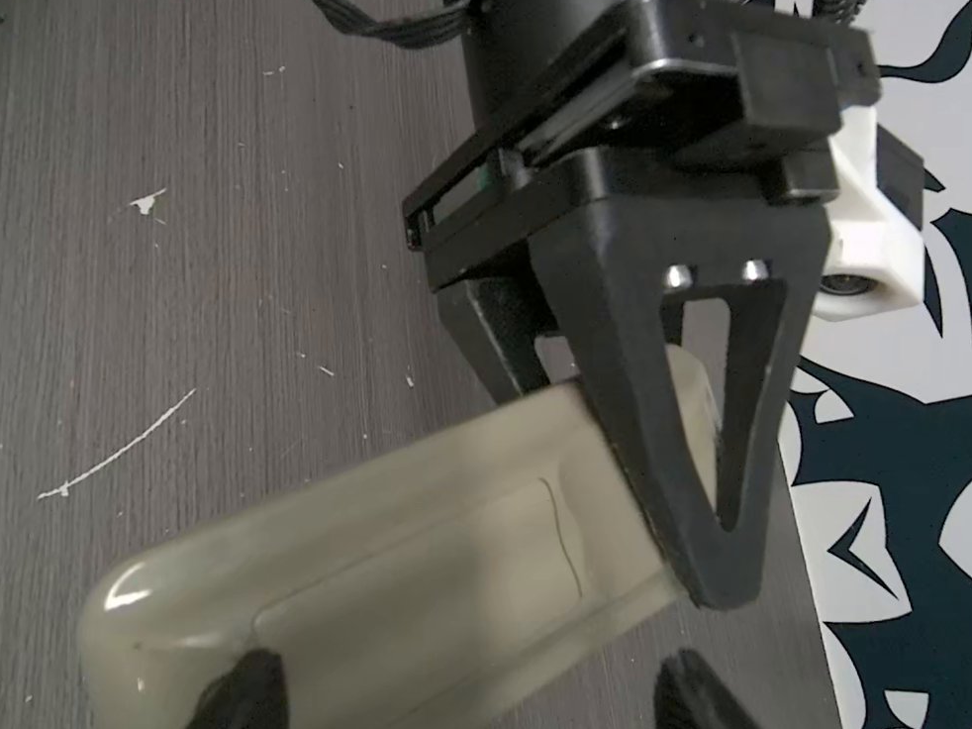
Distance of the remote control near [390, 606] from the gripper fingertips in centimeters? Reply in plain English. Close to 1.8 cm.
